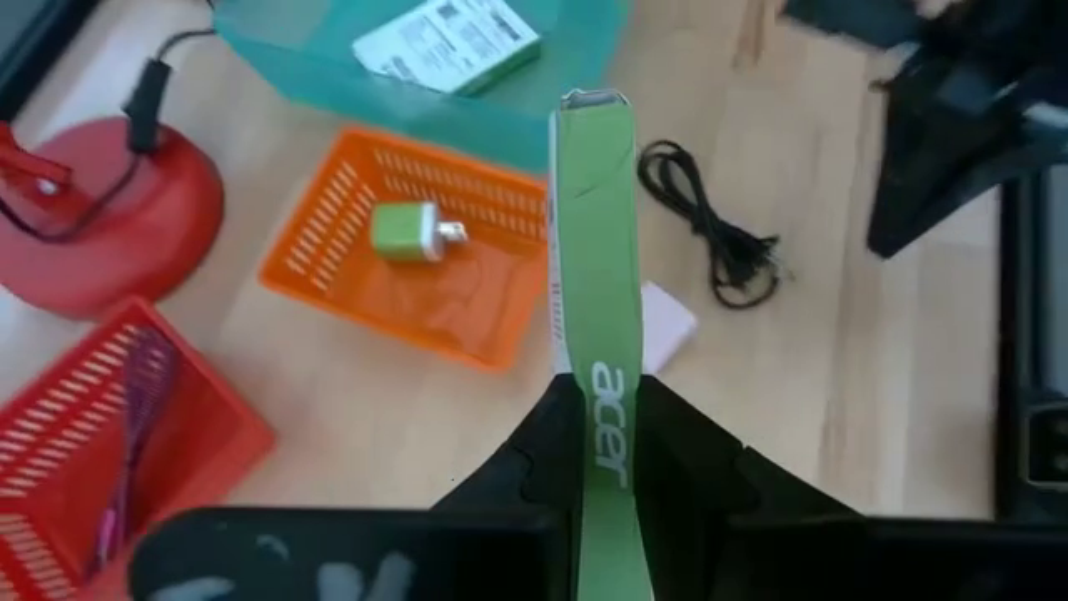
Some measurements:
How wide must the gripper open to fit around the small green-and-white plug-shaped block @ (409, 232)? In inches, please.
1.4 inches
From the image, estimate how long the small green-and-white plug-shaped block @ (409, 232) really is. In inches, please.
2.2 inches
